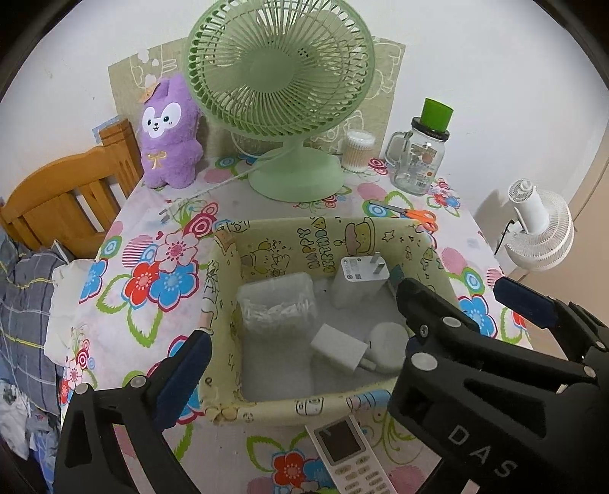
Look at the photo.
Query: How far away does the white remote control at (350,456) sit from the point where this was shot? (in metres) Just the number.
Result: 0.151
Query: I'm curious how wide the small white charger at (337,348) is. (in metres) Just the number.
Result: 0.029
